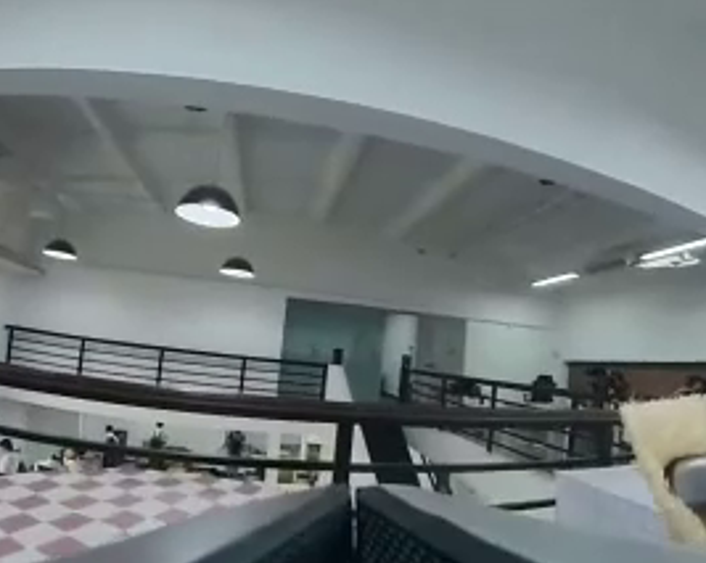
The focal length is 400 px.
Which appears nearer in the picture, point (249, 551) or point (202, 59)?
point (249, 551)

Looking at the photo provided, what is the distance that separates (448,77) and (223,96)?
87.3 centimetres

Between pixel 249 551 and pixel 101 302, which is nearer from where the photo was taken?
pixel 249 551

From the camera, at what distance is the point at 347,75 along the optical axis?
4.567 feet

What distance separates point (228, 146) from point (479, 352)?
15.305 ft

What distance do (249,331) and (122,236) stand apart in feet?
7.498

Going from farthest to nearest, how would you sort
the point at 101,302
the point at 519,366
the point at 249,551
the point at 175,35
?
the point at 519,366, the point at 101,302, the point at 175,35, the point at 249,551

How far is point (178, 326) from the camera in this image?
5.444 metres

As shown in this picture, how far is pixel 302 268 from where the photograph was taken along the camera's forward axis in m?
5.789

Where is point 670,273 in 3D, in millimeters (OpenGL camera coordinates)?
(4404, 144, -4713)

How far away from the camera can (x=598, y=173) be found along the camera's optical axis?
1.631 metres

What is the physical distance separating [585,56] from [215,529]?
91.56 inches

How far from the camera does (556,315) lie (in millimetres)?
6095

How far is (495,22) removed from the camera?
1577mm

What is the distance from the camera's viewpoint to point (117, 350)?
206.74 inches

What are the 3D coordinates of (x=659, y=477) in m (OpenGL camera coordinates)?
(0.158, -0.099, -0.162)

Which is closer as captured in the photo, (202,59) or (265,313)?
(202,59)

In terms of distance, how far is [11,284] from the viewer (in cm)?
479.9

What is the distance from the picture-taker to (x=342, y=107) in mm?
1412

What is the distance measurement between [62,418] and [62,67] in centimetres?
598.0

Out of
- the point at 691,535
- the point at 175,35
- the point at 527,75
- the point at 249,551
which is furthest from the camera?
the point at 527,75

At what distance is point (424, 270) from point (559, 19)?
4564 mm

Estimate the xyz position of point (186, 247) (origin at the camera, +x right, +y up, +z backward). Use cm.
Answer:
(-236.5, 50.0, -543.6)
